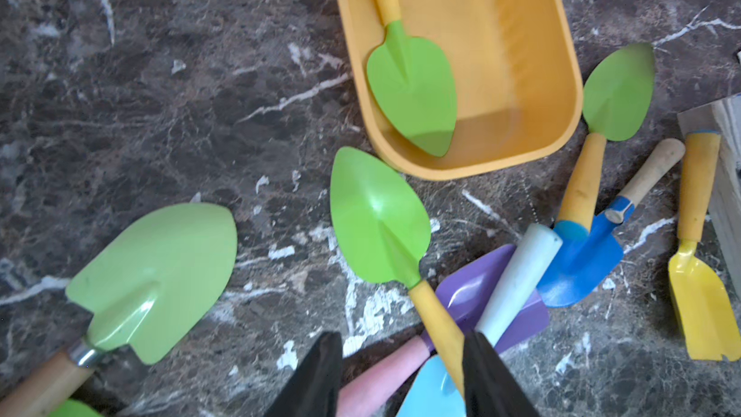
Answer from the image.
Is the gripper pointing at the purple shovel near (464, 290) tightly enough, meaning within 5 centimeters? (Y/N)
N.
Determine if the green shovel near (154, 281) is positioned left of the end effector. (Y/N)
Y.
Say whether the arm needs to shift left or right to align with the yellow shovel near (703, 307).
Right.
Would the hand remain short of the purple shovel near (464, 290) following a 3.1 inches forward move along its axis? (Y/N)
Y.
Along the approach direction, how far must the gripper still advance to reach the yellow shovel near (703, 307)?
0.147 meters.
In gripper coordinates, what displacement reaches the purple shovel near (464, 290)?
0.050 meters right; 0.098 meters down; 0.115 meters forward.
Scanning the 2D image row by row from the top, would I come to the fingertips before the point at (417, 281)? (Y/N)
N.
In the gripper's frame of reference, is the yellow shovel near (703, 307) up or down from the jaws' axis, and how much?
0.153 meters down.
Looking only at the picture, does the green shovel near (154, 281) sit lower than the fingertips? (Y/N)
N.
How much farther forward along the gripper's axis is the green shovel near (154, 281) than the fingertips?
0.089 meters.
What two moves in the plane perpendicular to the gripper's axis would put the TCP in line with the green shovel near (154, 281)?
0.165 meters left; 0.062 meters down.
